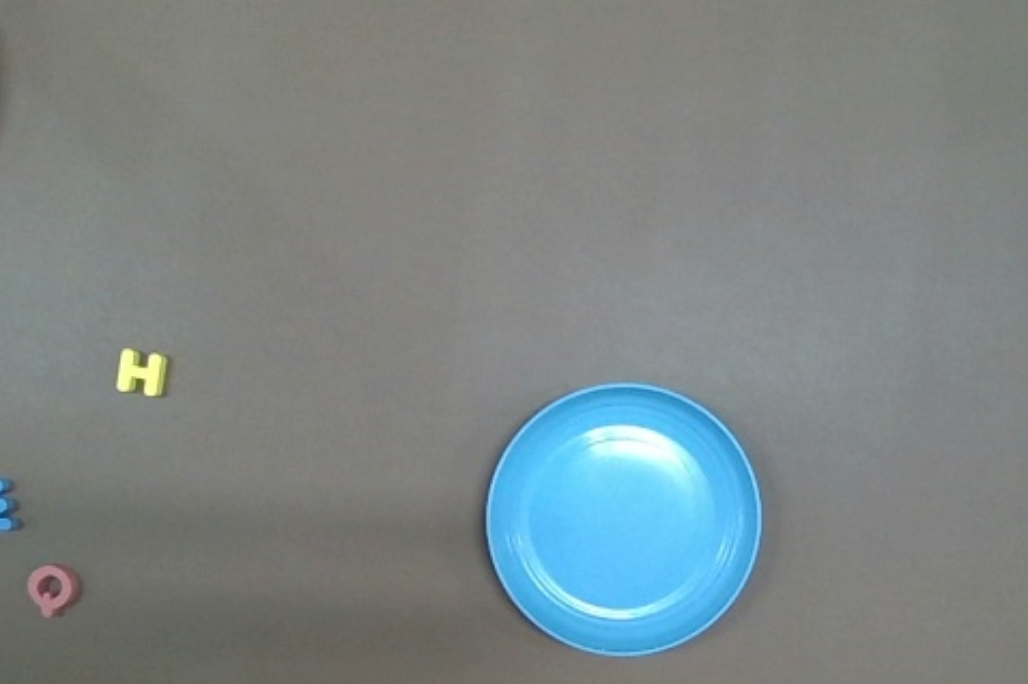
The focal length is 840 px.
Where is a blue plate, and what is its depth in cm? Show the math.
Location: (622, 508)
Opposite edges: (487, 520), (760, 520)
Size in the image = 760 - 487 = 273 px
Physical size ≈ 19.7 cm
Distance = focal length × physical size / size in the image = 840 × 19.7 / 273 = 60.6 cm
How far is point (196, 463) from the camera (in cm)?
61.9
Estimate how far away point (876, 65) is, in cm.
60.9
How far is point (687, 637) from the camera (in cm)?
59.8
